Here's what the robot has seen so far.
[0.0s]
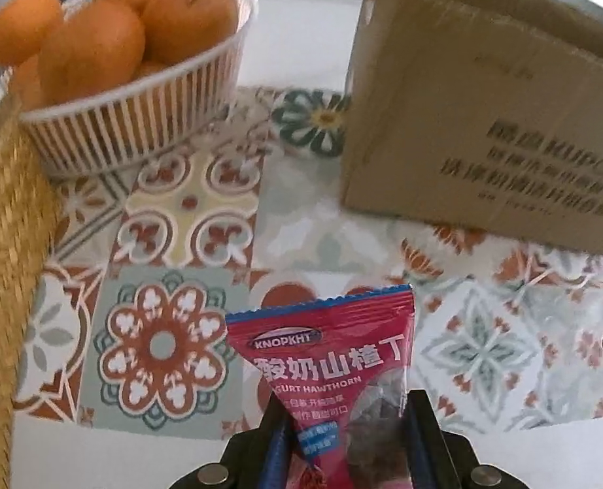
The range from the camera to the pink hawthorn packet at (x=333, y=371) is 10.6 centimetres.
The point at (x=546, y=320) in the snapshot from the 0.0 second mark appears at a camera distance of 23.4 centimetres.
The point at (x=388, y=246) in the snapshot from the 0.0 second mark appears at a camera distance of 25.7 centimetres.
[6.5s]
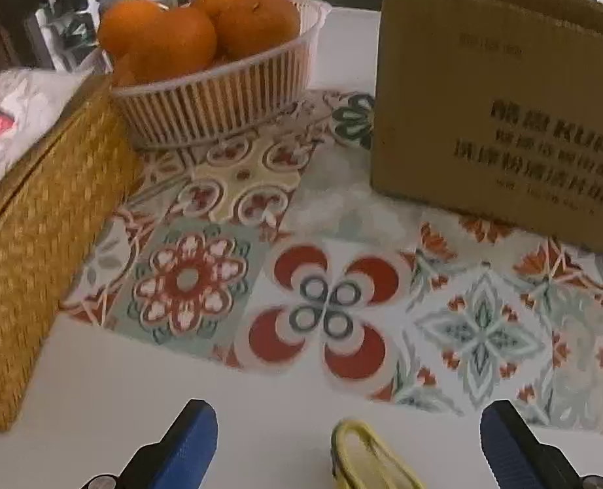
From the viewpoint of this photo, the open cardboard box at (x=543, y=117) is 18.6 centimetres away.
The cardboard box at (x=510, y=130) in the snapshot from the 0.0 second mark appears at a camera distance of 19.1 centimetres.
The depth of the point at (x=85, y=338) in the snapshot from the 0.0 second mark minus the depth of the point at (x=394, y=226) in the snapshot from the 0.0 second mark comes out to -6.1 centimetres.
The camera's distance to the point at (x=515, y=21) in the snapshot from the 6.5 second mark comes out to 15.6 centimetres.
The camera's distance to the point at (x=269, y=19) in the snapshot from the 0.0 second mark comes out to 44.8 centimetres.
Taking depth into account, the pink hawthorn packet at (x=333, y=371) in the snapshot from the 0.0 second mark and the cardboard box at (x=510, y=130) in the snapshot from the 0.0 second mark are 16.6 centimetres apart.
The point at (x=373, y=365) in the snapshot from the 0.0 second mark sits 10.9 centimetres from the camera.
